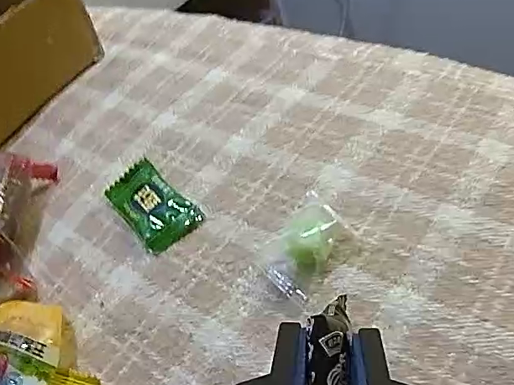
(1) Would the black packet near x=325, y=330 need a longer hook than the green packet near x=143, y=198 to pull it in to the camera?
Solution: no
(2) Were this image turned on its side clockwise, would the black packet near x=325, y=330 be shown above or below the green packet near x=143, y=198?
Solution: below
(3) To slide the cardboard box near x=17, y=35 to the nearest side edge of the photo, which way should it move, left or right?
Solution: left
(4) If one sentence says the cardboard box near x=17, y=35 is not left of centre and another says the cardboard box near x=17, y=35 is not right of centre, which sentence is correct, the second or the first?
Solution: the second
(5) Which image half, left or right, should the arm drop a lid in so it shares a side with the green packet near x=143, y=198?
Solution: left
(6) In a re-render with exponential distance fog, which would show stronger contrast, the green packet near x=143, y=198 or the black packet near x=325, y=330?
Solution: the black packet
